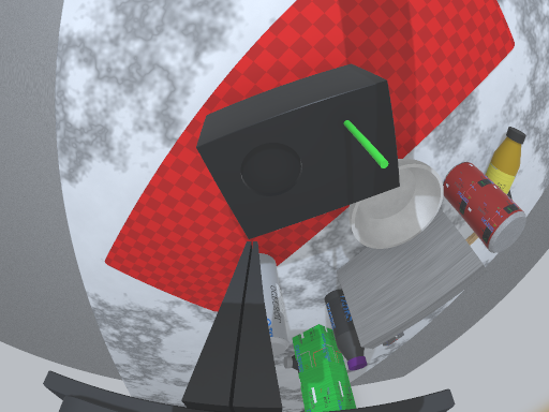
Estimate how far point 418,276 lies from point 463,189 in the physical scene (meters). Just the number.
0.126
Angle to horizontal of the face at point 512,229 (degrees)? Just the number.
1
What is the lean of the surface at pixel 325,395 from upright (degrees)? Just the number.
0
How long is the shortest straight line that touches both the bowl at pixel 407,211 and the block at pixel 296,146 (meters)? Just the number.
0.004
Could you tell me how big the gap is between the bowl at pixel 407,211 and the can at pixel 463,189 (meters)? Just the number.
0.032
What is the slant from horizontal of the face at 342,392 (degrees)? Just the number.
90
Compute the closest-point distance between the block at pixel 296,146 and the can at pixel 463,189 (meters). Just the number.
0.136
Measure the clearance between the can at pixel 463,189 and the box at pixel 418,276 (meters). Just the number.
0.017
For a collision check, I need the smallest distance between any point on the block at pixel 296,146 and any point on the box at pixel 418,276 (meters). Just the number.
0.131
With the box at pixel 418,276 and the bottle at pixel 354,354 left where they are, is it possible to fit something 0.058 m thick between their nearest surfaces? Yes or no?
no
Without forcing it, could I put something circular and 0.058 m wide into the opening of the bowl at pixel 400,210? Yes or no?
yes
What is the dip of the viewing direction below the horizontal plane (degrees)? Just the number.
52
